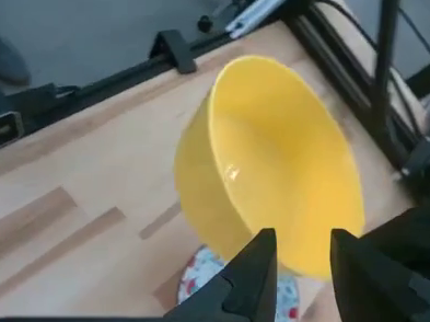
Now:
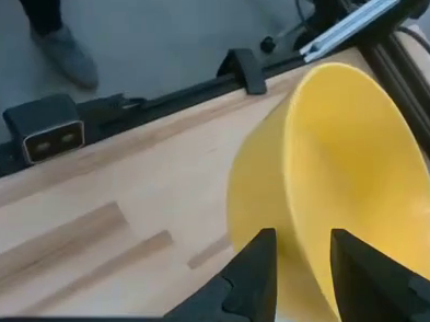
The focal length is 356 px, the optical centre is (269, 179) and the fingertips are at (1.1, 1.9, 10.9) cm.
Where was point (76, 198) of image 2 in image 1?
[21, 187]
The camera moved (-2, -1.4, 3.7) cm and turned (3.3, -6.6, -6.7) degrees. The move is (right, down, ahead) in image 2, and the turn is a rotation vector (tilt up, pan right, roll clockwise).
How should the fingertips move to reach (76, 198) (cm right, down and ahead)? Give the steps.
Same point in image 1: (21, 187)
Lens distortion: small, but the shift is too small to rely on once the turn is undone
Depth by eye ≈ 29.3 cm
Right of the camera ≈ -16.1 cm
Down from the camera ≈ 1.6 cm
Offset = (right, down, depth) − fingertips = (-16.1, 1.6, 29.3) − (1.1, 1.9, 10.9) = (-17.2, -0.3, 18.4) cm
Is that point where the fingertips would close? no
